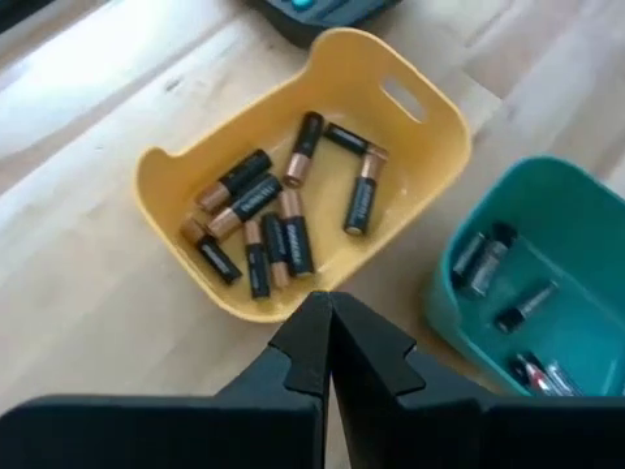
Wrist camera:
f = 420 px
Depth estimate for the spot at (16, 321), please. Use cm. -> About 21.2 centimetres
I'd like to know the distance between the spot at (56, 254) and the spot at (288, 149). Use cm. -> About 14.7 centimetres
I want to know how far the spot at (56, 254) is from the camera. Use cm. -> About 22.7 centimetres
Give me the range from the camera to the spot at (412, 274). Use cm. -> About 25.0 centimetres
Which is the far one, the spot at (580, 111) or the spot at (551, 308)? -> The spot at (580, 111)
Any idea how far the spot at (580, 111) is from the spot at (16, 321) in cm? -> About 38.5 centimetres
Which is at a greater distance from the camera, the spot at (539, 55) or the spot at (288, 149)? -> The spot at (539, 55)
